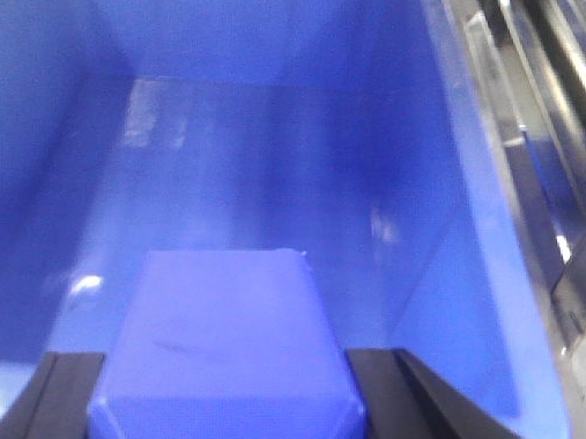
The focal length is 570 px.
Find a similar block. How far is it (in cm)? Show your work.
Location: (225, 370)
Edges: (96, 389), (357, 389)
Apparent span = 357 − 96 = 261 px
Real span ≈ 4.0 cm
Distance from the camera = focal length × real span ÷ apparent span = 570 × 4.0 ÷ 261 = 8.7 cm
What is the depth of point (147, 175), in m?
0.536
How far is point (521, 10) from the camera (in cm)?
77.1
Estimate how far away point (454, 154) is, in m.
0.331
